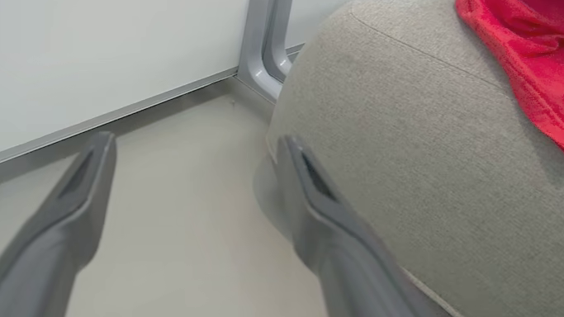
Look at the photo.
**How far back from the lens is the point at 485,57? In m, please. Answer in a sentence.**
Looking through the camera, the point at 485,57 is about 0.392 m away.

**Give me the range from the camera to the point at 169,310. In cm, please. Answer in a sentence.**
The distance from the camera to the point at 169,310 is 48.5 cm.

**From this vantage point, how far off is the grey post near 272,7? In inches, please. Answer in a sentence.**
The range from the camera to the grey post near 272,7 is 29.3 in.

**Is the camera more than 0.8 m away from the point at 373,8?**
Nope

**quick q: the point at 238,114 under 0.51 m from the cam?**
Nope

